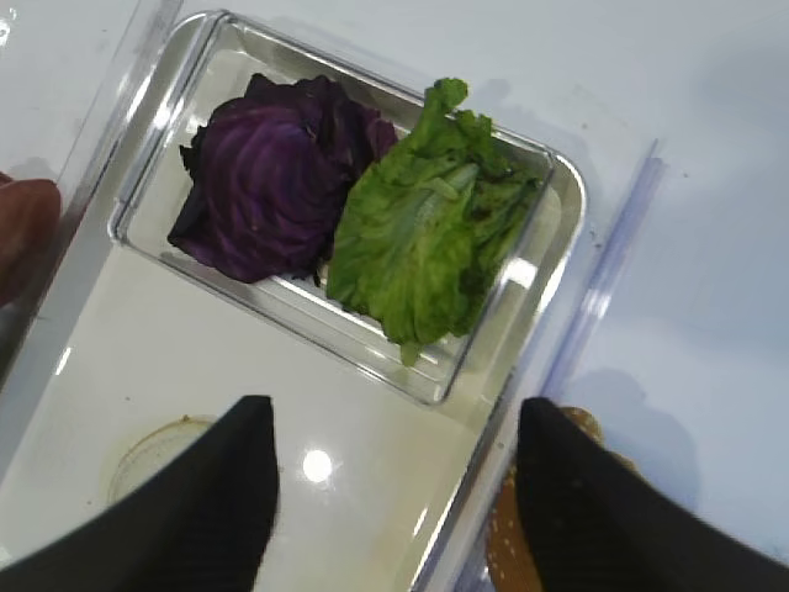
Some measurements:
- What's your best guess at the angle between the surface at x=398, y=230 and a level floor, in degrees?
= 41
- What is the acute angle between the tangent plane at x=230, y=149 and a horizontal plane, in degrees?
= 14
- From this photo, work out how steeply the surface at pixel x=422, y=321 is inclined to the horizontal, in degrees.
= 32
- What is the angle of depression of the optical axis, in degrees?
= 80
